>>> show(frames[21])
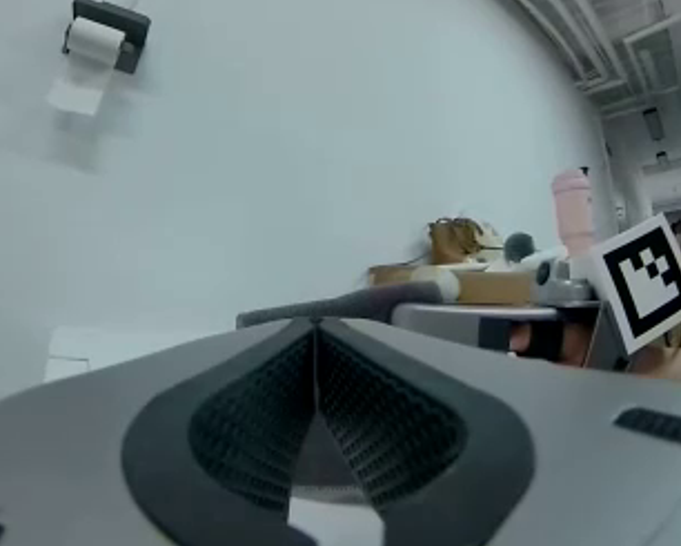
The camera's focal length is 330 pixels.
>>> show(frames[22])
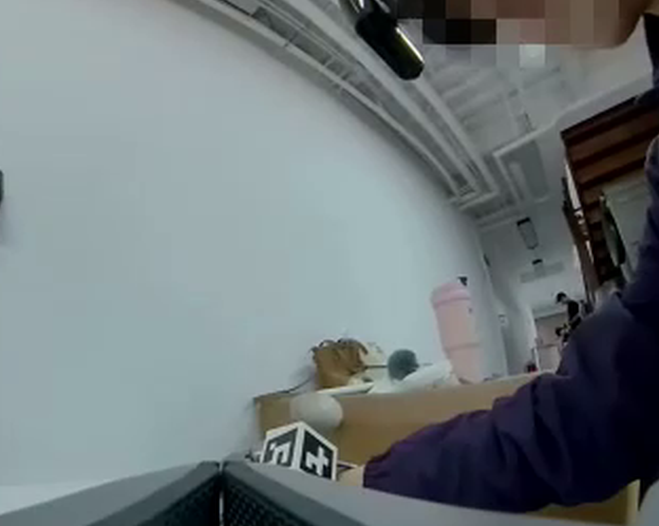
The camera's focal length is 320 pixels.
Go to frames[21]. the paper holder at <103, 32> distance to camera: 42.9 cm
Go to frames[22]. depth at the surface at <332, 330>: 130.1 cm
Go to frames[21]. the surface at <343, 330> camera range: 11.0 cm
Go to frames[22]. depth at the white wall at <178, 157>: 94.6 cm
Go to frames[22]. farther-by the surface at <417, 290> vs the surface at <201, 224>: 127.1 cm
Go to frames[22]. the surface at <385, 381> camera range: 82.9 cm
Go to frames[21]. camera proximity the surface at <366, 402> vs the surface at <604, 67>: the surface at <366, 402>
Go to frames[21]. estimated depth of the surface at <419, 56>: 120.1 cm
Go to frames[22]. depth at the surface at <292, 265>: 122.5 cm
